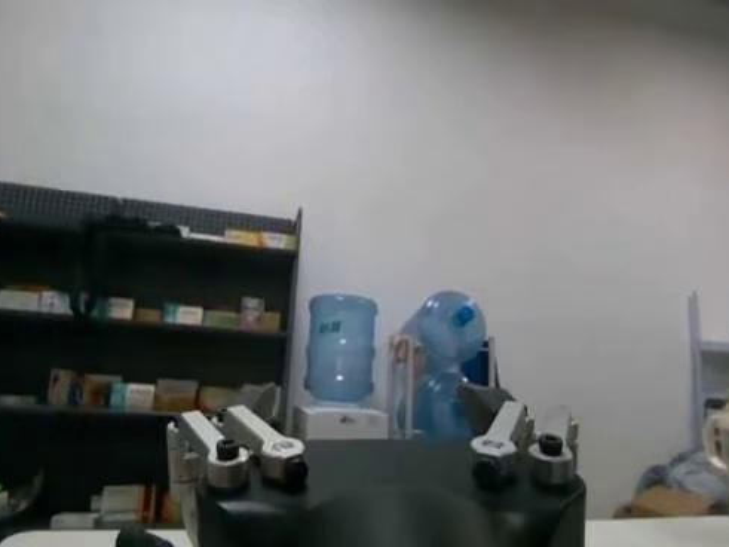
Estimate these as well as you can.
Depth-wise, of the surface at (682, 344) and the surface at (89, 339), the nearer is the surface at (89, 339).
The vector from the surface at (683, 75) to the surface at (266, 39) has a length of 2.3 metres.
Between the surface at (616, 339) and the surface at (683, 75), the one that comes first in depth is the surface at (616, 339).
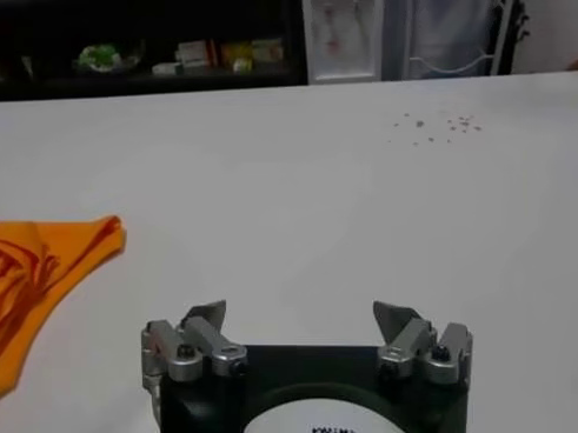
Depth-wise, of the surface at (365, 99) and the surface at (130, 334), the nearer is the surface at (130, 334).
The vector from the surface at (365, 99) to the surface at (479, 137) has a length of 0.2 metres.
Between the surface at (301, 66) and the surface at (296, 128), the one that comes first in depth is the surface at (296, 128).
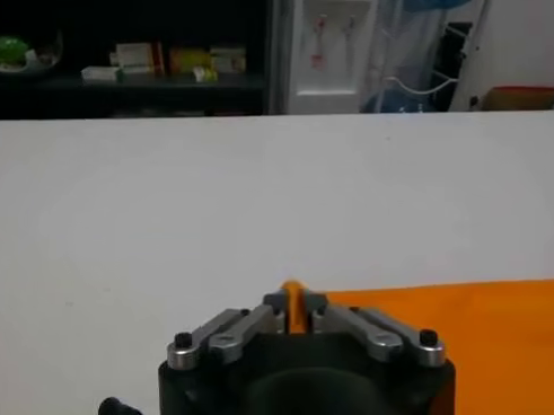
Depth-wise, of the surface at (277, 23) and the surface at (179, 133), the nearer is the surface at (179, 133).
The vector from the surface at (317, 99) to the surface at (277, 23) has a length of 0.3 metres.
Between the surface at (72, 82) and the surface at (239, 164), the one that comes first in depth is the surface at (239, 164).
